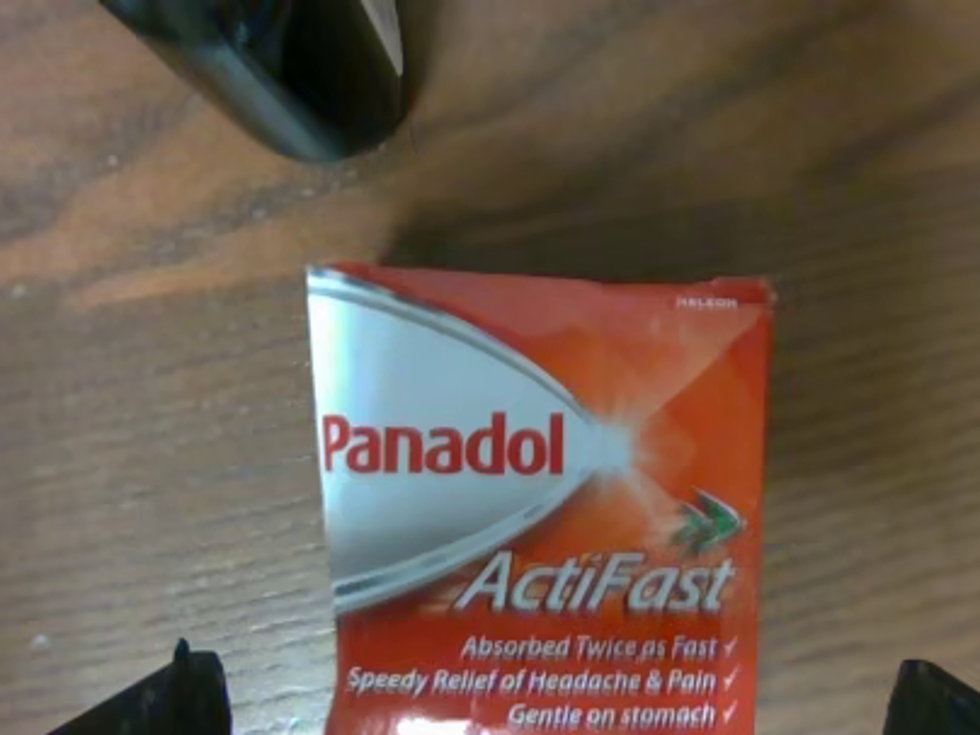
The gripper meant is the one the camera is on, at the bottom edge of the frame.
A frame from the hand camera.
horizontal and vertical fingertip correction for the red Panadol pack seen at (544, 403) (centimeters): left by 0.2; up by 2.7
